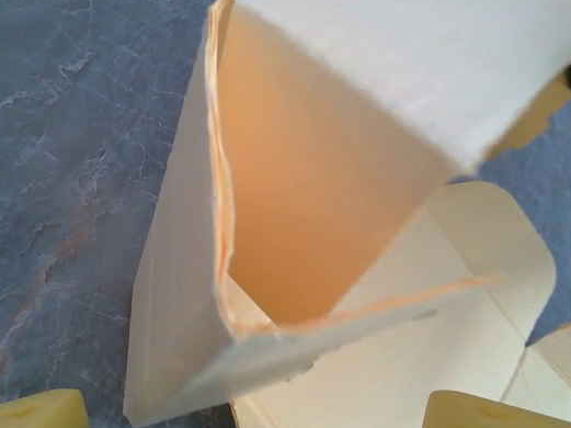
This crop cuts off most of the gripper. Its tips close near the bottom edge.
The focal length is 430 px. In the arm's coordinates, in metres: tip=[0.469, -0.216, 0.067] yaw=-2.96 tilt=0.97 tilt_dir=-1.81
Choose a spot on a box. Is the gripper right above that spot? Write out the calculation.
Box: pixel (309, 206)
Going straight down, the gripper lands at: (174, 417)
Offset right in the picture: about -0.011 m, ignoring height (the point only appears right of the landing spot because of the viewpoint)
Offset up in the picture: about 0.029 m
Picture right, in the arm's axes = (cos(yaw), sin(yaw)) = (cos(-2.96), sin(-2.96)) = (-0.984, -0.181)
Picture up, in the arm's axes = (-sin(yaw), cos(yaw)) = (0.181, -0.984)
Move = offset right * picture right + offset up * picture up = -0.011 * (-0.984, -0.181) + 0.029 * (0.181, -0.984) = (0.016, -0.027) m
New position = tip + move = (0.469, -0.216) + (0.016, -0.027) = (0.485, -0.243) m
Length of the move = sqrt(0.016^2 + (-0.027)^2) = 0.031 m
Lined up (within 0.02 m)? 0.031 >= 0.02, so no
